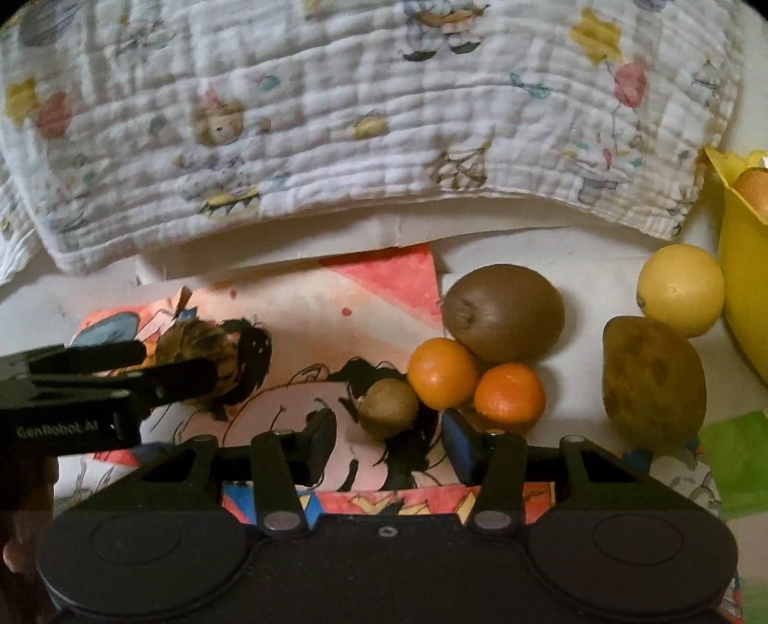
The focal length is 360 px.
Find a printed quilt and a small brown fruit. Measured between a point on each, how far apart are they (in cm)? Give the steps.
Printed quilt: pixel (336, 120), depth ≈ 15.4 cm
Small brown fruit: pixel (388, 408), depth ≈ 15.7 cm
Offset across the image ≈ 14.0 cm
Depth offset = 15.7 - 15.4 = 0.3 cm
Distance = √(offset across the image² + depth offset²) = √(14.0² + 0.3²) = 14.0 cm
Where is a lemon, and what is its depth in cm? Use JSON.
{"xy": [680, 288], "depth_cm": 14.9}
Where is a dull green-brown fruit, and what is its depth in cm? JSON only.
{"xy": [653, 384], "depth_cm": 11.3}
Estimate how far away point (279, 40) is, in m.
0.121
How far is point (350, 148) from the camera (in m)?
0.165
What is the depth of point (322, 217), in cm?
20.2
